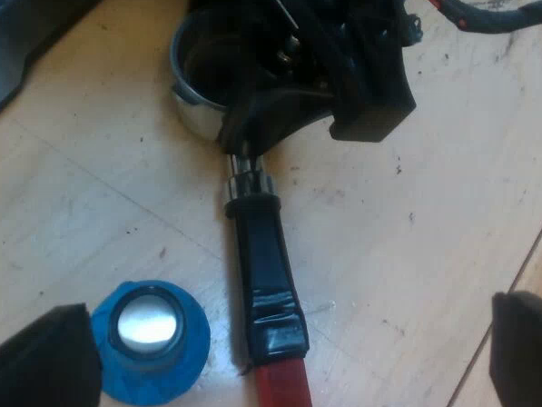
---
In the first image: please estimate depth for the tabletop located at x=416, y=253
27.6 centimeters.

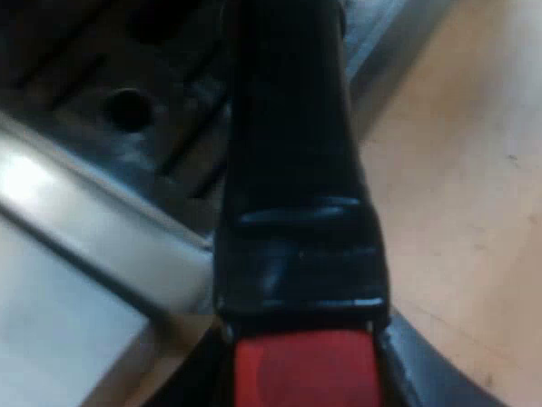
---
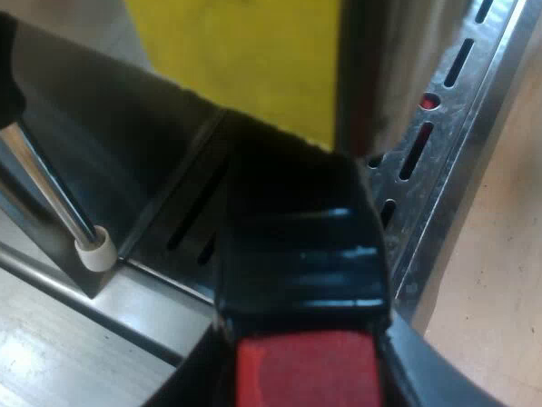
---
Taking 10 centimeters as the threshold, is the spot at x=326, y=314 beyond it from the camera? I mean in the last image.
No.

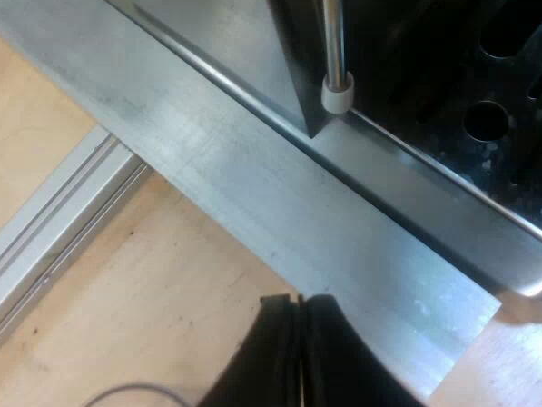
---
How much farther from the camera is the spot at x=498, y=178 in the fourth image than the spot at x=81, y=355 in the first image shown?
12.2 centimeters.

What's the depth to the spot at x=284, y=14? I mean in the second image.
11.3 centimeters.

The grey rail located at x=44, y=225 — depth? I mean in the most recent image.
29.0 centimeters.

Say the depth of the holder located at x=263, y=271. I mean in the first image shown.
22.9 centimeters.

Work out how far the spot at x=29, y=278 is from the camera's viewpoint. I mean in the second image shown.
17.9 centimeters.

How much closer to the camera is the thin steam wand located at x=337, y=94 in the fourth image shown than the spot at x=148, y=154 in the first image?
4.7 centimeters.

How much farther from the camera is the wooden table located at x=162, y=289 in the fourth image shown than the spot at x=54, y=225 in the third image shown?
10.4 centimeters.

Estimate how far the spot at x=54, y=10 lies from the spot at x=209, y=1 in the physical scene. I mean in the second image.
6.1 centimeters.

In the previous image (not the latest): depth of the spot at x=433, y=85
28.4 centimeters.

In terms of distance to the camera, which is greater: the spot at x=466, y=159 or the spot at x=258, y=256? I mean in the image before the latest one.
The spot at x=466, y=159.

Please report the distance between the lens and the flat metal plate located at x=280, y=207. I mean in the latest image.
24.8 centimeters.

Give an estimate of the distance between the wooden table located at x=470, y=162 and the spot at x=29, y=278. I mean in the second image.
20.4 centimeters.

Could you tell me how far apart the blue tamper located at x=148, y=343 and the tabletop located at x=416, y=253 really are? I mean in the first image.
15.2 centimeters.

